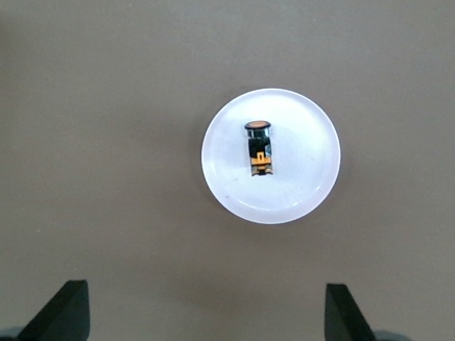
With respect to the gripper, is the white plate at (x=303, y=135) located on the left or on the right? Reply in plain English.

right

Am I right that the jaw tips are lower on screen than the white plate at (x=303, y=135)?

Yes.

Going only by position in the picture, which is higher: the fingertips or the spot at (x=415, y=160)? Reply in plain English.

The spot at (x=415, y=160) is higher in the picture.

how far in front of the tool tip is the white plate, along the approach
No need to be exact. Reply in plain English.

389mm along the approach axis.

